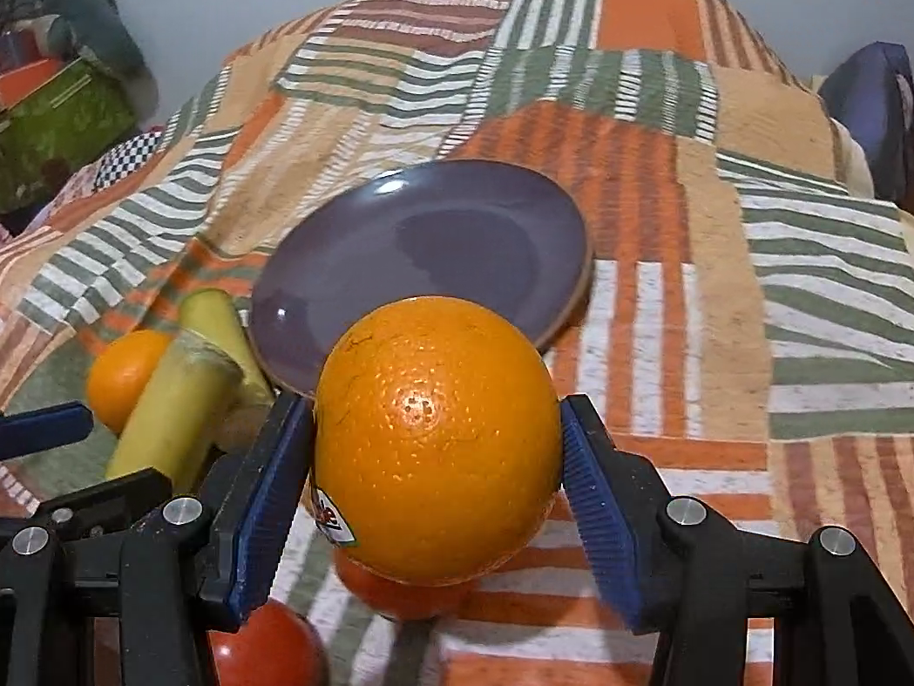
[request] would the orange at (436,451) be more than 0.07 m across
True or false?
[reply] False.
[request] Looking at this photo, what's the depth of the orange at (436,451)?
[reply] 0.094 m.
